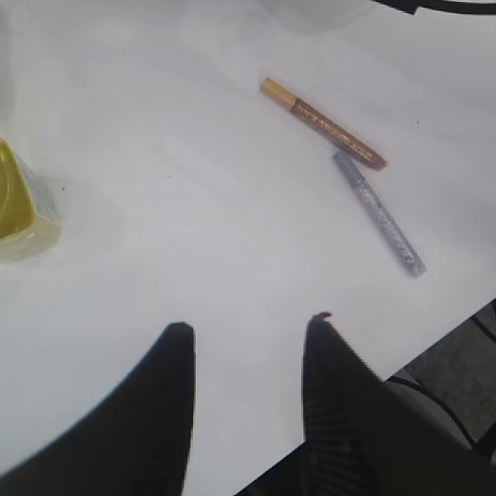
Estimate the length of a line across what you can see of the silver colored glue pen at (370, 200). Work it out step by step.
Physical size ~ 12.9 cm
Opposite edges: (338, 152), (420, 275)
Size in pixels = sqrt((420 - 338)**2 + (275 - 152)**2) = 148 px
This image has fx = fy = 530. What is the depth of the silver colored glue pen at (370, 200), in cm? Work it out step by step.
Depth = focal length * physical size / size in pixels = 530 * 12.9 / 148 = 46.2 cm
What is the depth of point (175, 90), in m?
0.443
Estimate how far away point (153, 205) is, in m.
0.429
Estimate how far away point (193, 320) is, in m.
0.426
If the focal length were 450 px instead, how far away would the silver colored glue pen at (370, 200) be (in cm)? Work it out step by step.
Depth = focal length * physical size / size in pixels = 450 * 12.9 / 148 = 39.2 cm
